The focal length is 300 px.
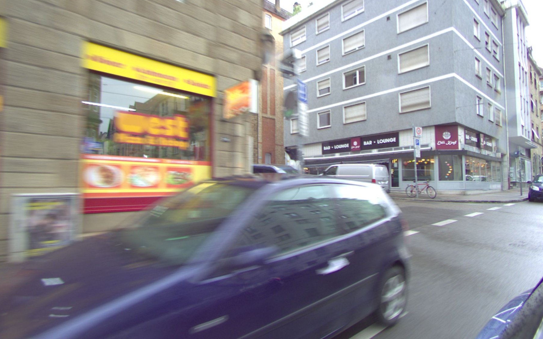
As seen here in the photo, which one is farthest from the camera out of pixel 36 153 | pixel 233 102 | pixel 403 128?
pixel 403 128

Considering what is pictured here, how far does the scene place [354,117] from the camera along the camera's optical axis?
948 inches

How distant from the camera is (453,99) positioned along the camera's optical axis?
741 inches

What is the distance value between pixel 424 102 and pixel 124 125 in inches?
772

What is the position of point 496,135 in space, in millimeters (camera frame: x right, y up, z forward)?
(17899, 2613, 24607)

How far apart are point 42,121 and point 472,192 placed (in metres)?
22.4

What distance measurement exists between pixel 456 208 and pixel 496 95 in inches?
693

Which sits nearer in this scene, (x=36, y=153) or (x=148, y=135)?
(x=36, y=153)

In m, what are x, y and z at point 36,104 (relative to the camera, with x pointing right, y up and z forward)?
(-3.84, 1.03, 4.77)

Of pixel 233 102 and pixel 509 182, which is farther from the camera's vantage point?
pixel 509 182

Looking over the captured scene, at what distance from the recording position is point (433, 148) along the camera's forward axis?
1946 centimetres

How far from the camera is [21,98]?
15.2 feet

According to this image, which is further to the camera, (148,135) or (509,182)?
(509,182)

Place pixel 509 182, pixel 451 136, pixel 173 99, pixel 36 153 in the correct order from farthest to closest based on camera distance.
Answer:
pixel 509 182 > pixel 451 136 > pixel 173 99 > pixel 36 153

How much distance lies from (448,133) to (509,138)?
12.1 metres

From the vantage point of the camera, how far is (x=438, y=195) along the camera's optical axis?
18.1 m

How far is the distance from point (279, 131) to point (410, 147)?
17896 millimetres

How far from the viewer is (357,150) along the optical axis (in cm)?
2388

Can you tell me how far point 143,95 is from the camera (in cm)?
955

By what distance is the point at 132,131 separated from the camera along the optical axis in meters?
6.06

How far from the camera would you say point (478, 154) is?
819 inches

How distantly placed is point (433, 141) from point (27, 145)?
20.9 m

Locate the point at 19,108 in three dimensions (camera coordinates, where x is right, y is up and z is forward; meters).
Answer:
(-3.99, 0.93, 4.60)
